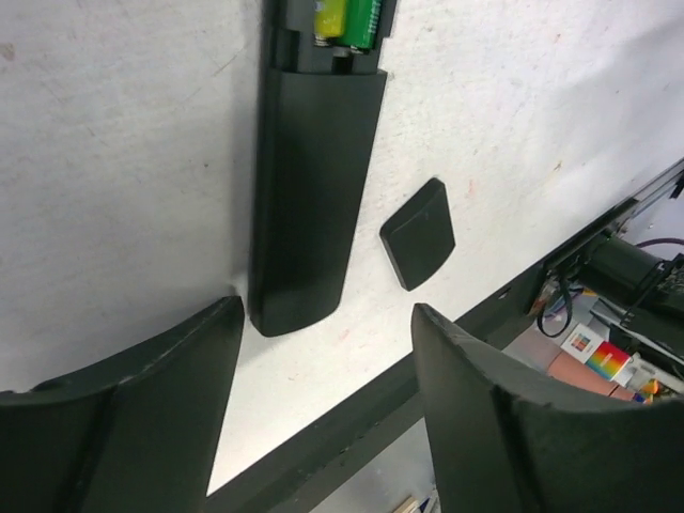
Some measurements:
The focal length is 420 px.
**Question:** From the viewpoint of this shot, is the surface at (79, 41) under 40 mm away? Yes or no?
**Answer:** No.

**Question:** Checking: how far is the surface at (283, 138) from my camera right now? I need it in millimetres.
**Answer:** 113 mm.

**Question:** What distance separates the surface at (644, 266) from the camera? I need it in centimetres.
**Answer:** 39.8 cm.

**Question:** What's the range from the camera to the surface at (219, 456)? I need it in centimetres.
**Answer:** 20.6 cm.

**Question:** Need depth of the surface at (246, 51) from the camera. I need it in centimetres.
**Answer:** 10.4 cm.

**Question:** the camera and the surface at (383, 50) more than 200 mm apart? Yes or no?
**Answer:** No.

